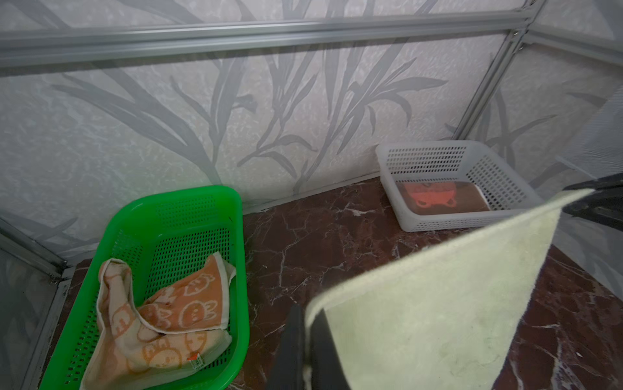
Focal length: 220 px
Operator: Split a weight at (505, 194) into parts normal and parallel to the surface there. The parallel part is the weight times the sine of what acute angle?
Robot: Around 75°
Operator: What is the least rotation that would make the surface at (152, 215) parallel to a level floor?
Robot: Around 81°
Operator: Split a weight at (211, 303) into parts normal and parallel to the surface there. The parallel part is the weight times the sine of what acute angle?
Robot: Around 21°
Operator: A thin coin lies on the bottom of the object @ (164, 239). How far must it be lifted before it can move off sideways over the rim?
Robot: Around 9.4 centimeters
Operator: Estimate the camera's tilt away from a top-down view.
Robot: Around 43°
